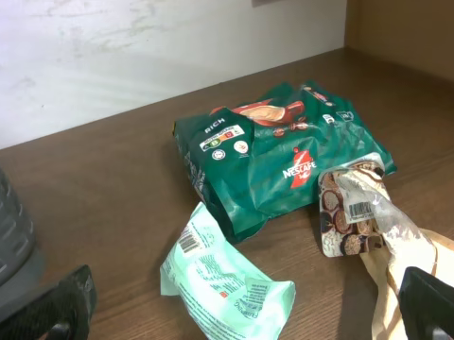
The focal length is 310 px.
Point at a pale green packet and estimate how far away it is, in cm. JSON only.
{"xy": [227, 278], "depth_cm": 24.0}
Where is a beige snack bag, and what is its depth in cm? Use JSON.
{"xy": [402, 237], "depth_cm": 23.9}
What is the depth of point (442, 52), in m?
0.530
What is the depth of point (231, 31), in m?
0.596
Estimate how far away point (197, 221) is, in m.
0.267
